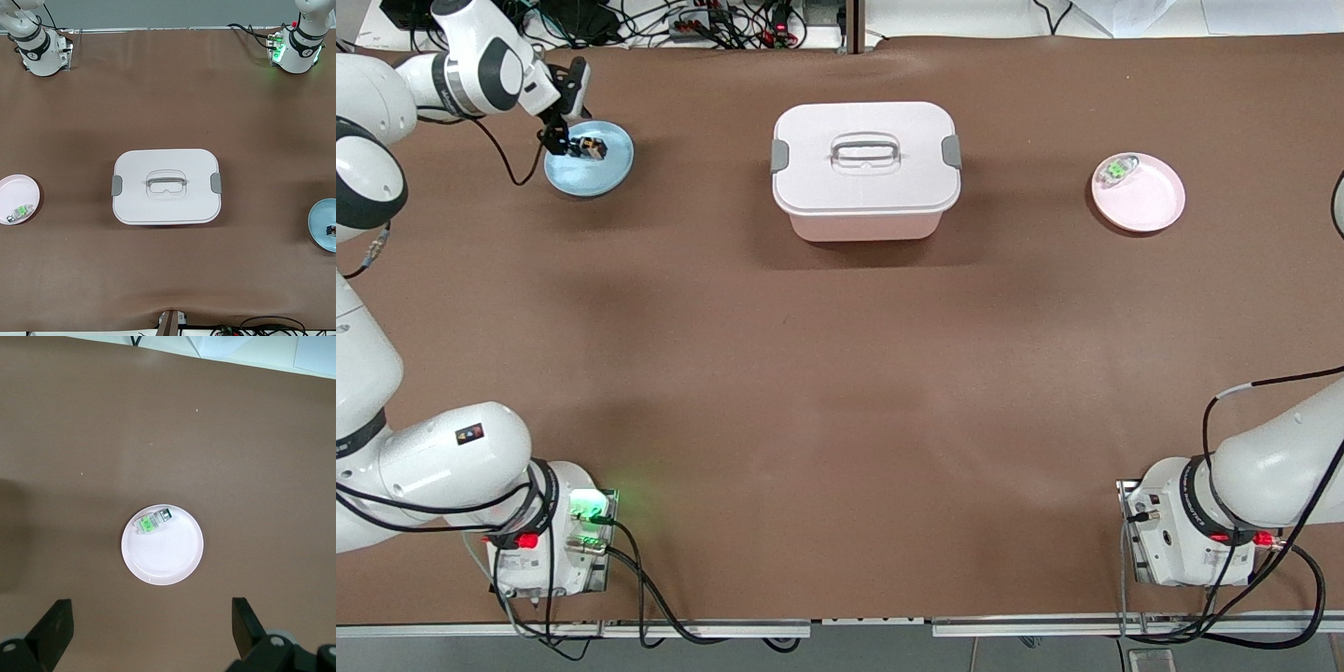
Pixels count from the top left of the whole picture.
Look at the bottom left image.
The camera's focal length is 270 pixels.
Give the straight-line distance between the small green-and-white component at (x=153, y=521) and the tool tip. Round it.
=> 17in.
